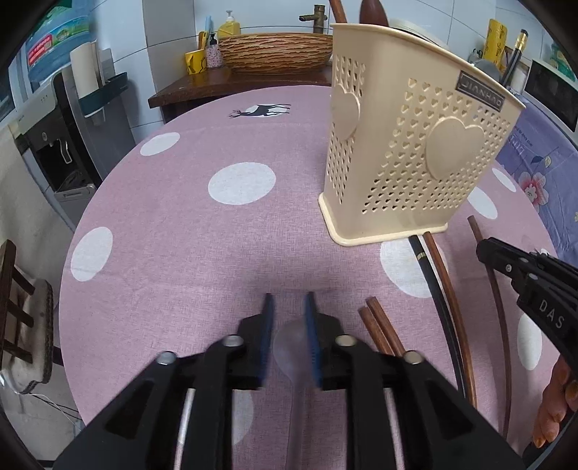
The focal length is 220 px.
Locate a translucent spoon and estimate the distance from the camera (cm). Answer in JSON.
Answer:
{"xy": [291, 347], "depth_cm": 13.0}

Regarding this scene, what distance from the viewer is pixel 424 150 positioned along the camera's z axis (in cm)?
10.3

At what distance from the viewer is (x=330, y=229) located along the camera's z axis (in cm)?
18.0

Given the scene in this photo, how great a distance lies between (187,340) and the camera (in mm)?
129

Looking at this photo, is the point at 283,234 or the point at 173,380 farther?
the point at 283,234

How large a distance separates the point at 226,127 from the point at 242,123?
0.085 ft

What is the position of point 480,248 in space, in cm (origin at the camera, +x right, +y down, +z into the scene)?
(14.8, 0.5, 12.5)

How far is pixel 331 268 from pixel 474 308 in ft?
0.46

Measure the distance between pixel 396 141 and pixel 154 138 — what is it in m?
0.37

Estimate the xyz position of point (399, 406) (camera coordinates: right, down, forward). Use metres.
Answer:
(0.038, 0.058, 0.055)

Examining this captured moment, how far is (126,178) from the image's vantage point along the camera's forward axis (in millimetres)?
233

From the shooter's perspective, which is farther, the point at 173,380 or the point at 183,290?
the point at 183,290

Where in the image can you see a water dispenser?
[58, 137]

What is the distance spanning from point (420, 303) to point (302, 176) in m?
0.17

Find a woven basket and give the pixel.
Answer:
(275, 50)

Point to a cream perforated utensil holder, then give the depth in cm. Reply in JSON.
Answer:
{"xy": [407, 155], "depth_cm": 10.5}

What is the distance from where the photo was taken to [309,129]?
0.29m

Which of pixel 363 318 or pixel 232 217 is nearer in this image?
pixel 363 318

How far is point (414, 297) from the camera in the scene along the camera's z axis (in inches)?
5.86

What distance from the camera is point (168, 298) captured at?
0.14m

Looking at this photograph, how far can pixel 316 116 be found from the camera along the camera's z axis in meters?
0.32
